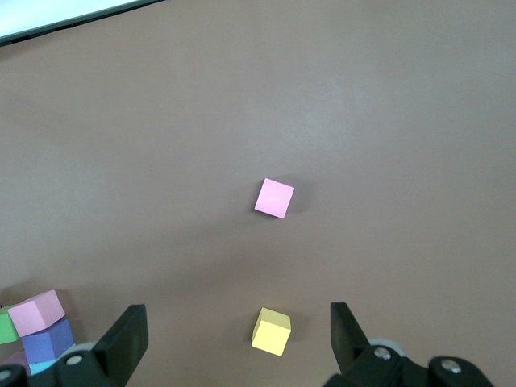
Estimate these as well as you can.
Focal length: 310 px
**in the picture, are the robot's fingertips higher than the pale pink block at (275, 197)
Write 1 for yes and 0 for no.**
0.

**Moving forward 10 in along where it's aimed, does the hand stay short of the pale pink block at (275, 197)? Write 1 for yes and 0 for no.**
1

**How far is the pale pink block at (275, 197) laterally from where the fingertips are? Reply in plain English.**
Estimate: 1.7 in right.

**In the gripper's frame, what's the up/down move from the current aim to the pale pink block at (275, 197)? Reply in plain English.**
Looks like 0.2 in up.

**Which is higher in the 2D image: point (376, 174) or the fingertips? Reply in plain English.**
Point (376, 174) is higher in the 2D image.

